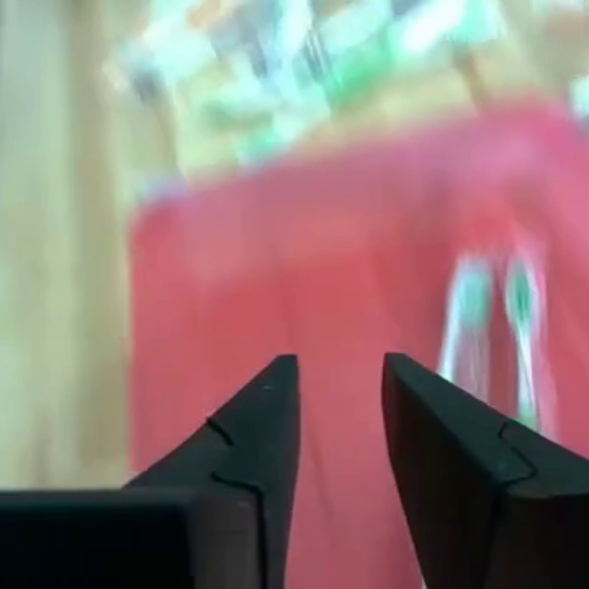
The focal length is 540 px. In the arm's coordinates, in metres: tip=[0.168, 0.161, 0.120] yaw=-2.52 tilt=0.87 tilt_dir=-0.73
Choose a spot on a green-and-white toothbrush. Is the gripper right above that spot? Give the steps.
Green-and-white toothbrush: pixel (524, 305)
Spot straight below the gripper: (403, 475)
Gap right in the picture ~ 0.059 m
Gap up in the picture ~ 0.071 m
Picture right, in the arm's axes = (cos(yaw), sin(yaw)) = (cos(-2.52), sin(-2.52)) = (-0.813, -0.582)
Picture up, in the arm's axes = (-sin(yaw), cos(yaw)) = (0.582, -0.813)
Move = gap right * picture right + gap up * picture up = 0.059 * (-0.813, -0.582) + 0.071 * (0.582, -0.813) = (-0.007, -0.092) m
Goal = tip + move = (0.168, 0.161) + (-0.007, -0.092) = (0.161, 0.069) m
Distance to move = sqrt((-0.007)**2 + (-0.092)**2) = 0.092 m
Lined up (within 0.02 m)? 0.092 >= 0.02, so no
